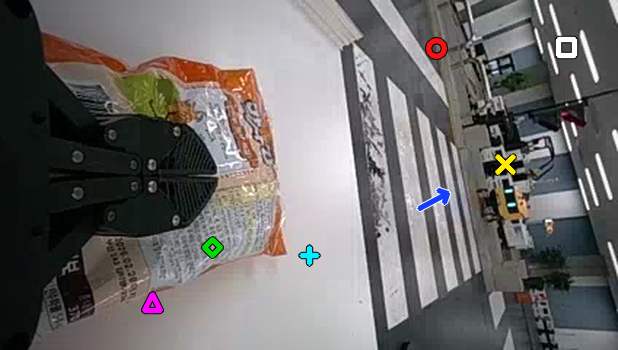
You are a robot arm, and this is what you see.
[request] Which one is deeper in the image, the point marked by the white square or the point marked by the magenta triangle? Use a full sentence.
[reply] Out of the point marked by the magenta triangle and the point marked by the white square, the one further from the camera is the point marked by the white square.
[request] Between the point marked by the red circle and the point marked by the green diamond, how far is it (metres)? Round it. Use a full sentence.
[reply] The point marked by the green diamond and the point marked by the red circle are 6.9 m apart.
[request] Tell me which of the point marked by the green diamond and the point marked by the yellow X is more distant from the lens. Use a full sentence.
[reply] Of the point marked by the green diamond and the point marked by the yellow X, the more remote from the camera is the point marked by the yellow X.
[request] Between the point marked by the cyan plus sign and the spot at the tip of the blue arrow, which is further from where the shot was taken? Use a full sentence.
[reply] When the spot at the tip of the blue arrow and the point marked by the cyan plus sign are compared by camera distance, the farther is the spot at the tip of the blue arrow.
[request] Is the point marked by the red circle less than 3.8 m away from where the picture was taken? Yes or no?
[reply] no
